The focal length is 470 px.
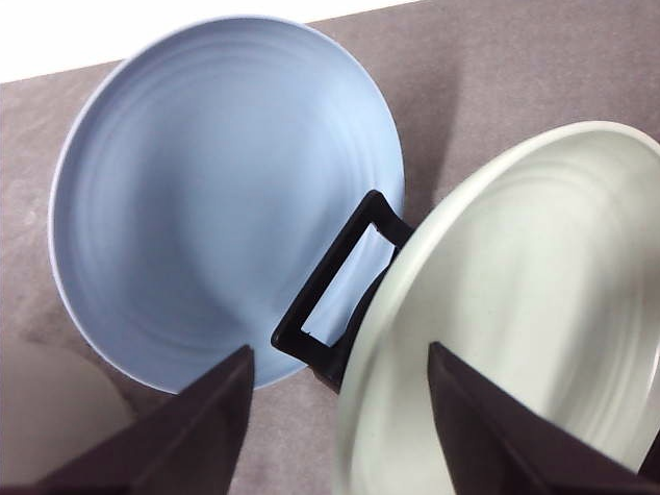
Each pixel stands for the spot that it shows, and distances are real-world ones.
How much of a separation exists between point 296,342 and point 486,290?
12.5cm

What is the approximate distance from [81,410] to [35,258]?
0.218 metres

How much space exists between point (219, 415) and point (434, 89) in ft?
1.098

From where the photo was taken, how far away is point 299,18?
1.507 ft

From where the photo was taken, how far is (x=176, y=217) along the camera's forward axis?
9.52 inches

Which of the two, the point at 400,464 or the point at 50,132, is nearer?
the point at 400,464

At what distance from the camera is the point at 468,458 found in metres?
0.092

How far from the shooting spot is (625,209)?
0.192 m

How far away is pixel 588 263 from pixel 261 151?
170mm

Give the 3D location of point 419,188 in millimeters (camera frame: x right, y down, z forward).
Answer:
(65, -43, 341)

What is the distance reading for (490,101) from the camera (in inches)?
13.68

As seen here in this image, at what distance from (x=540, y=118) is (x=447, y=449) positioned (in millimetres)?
287

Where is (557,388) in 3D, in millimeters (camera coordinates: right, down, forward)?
(102, 63, 212)

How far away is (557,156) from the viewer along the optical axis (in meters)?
0.157

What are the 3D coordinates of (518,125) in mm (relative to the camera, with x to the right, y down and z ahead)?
(134, -86, 332)

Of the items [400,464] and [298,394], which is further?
[298,394]

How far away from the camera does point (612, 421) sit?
8.77 inches

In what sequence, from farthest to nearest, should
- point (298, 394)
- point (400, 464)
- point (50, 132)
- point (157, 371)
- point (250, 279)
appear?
point (50, 132) → point (298, 394) → point (250, 279) → point (157, 371) → point (400, 464)

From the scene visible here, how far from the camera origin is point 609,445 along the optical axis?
0.218m

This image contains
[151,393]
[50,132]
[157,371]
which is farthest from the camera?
[50,132]

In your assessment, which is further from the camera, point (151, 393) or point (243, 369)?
point (151, 393)

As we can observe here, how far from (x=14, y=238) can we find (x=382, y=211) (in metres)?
0.419

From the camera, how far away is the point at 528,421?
84 mm
